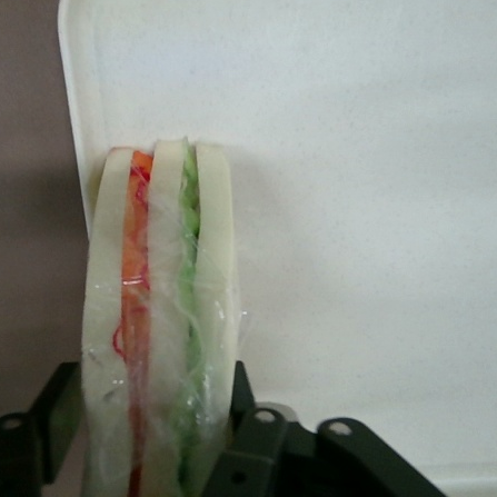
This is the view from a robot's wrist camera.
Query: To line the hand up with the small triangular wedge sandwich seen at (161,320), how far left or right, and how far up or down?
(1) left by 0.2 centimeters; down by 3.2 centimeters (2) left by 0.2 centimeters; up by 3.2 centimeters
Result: 2
